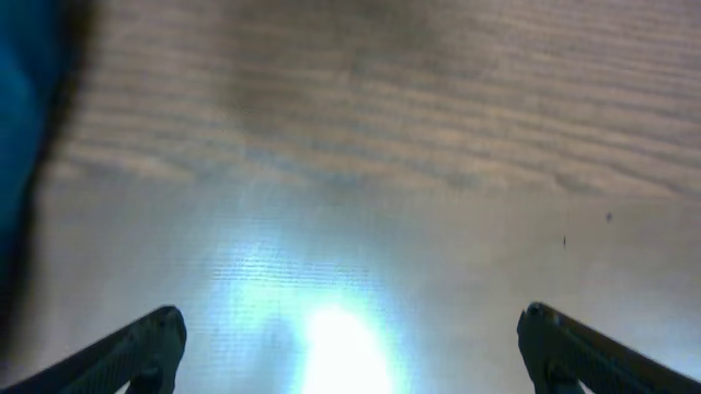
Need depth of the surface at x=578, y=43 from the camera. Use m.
0.235

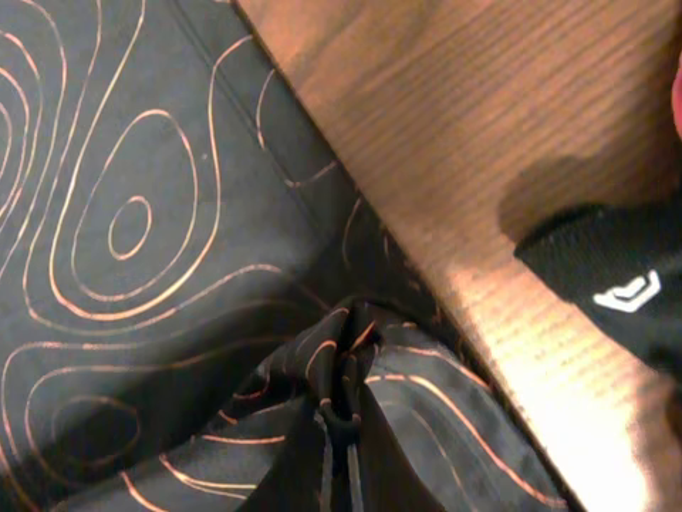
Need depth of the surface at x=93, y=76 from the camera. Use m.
0.174

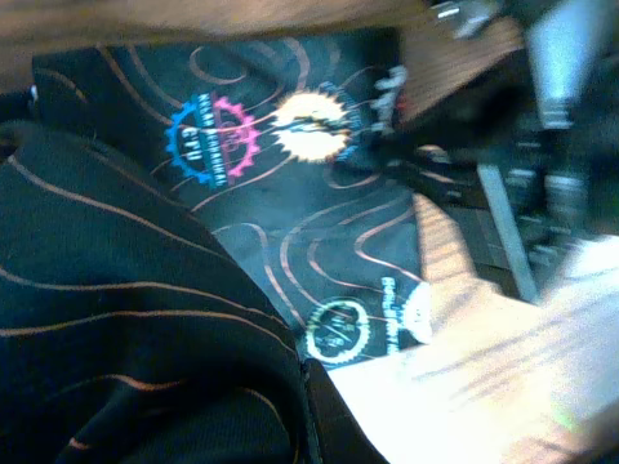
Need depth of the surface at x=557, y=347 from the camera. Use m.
0.321

